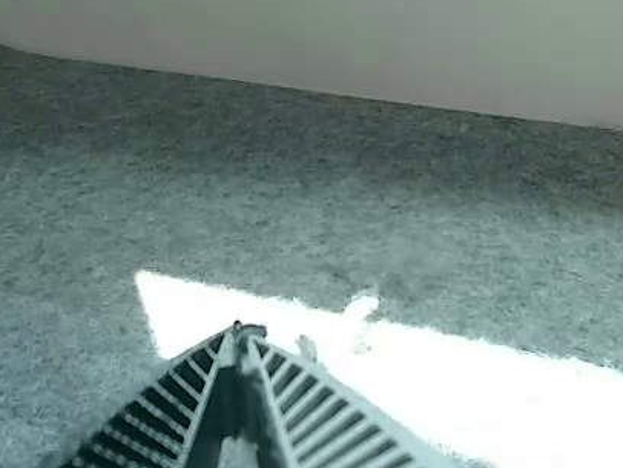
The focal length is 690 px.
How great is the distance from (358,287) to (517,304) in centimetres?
6.8

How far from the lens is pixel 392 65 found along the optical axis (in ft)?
1.470

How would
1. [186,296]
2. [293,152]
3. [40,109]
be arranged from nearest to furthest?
[186,296] → [293,152] → [40,109]

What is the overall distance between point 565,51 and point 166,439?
38.4 centimetres

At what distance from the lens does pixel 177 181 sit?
1.235 feet

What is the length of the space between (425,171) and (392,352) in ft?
0.466

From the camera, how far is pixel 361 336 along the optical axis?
28.4cm

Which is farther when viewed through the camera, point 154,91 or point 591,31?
point 154,91

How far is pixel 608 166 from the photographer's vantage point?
15.55 inches

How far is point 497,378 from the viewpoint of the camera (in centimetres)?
26.8

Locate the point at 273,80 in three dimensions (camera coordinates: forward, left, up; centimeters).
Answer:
(47.7, 2.6, 10.6)

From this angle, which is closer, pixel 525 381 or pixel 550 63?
pixel 525 381

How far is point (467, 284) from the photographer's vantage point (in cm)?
31.2

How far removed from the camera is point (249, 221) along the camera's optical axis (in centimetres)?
34.7

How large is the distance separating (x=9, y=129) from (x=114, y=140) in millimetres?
68

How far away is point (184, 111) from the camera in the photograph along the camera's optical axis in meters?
0.444

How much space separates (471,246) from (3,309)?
0.214 m

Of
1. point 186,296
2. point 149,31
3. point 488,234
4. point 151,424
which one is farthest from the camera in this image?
point 149,31

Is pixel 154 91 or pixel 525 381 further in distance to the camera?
pixel 154 91

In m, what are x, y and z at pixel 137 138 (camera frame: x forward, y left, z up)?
(0.413, 0.105, 0.057)

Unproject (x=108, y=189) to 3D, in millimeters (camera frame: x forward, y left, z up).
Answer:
(368, 109, 24)

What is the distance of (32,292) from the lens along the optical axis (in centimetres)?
30.2

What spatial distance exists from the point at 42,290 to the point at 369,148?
0.659 ft
